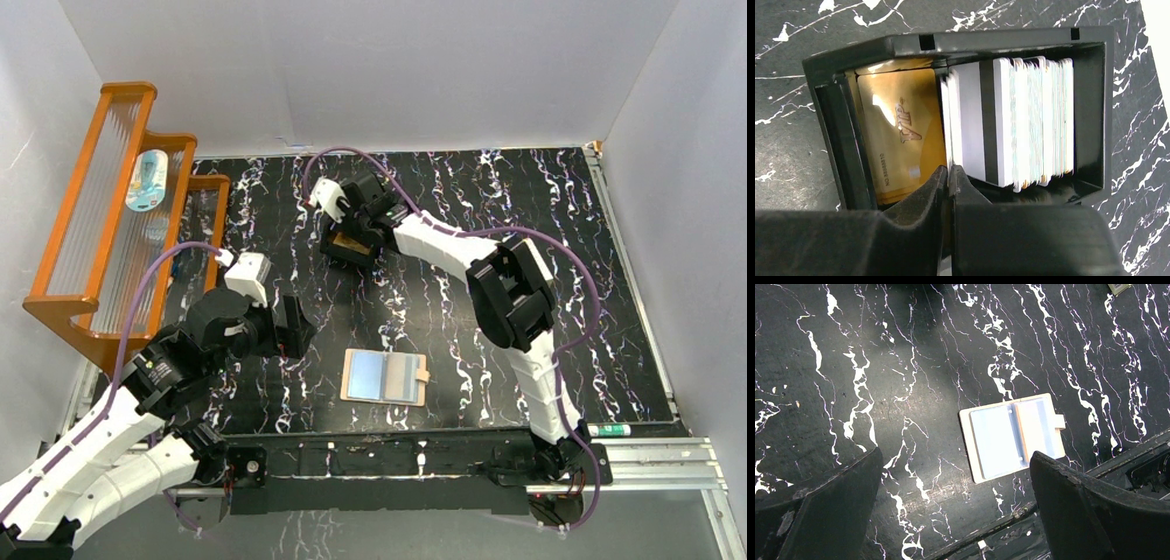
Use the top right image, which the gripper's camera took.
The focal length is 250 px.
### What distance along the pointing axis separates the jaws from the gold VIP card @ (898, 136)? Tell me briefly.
Approx. 0.034 m.

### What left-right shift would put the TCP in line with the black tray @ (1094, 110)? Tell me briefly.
0.102 m right or so.

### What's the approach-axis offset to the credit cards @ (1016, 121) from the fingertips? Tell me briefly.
Estimated 0.030 m.

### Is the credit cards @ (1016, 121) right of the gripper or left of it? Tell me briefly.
It's right for the credit cards @ (1016, 121).

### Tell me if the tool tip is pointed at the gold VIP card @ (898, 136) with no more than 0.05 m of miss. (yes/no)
yes

